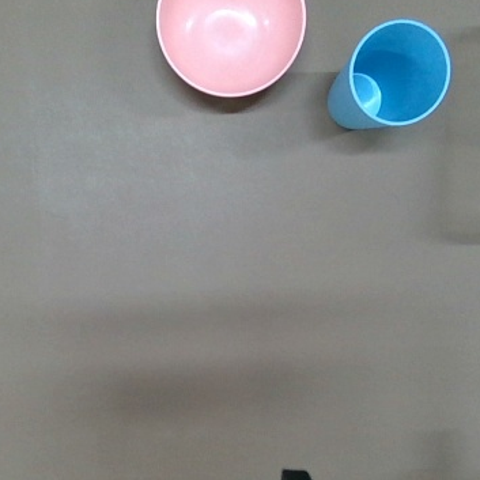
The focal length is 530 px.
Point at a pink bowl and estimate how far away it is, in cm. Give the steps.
Position in the image: (230, 15)
Edges: (157, 28), (305, 28)
Span in pixels = 305 - 157 = 148 px
Physical span ≈ 13.4 cm
Distance from the camera = focal length × physical span / span in pixels = 530 × 13.4 / 148 = 48.0 cm
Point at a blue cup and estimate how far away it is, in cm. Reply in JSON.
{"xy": [393, 83], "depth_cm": 49.8}
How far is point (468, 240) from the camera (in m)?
0.548
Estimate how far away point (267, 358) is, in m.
0.565
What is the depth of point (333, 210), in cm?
54.4
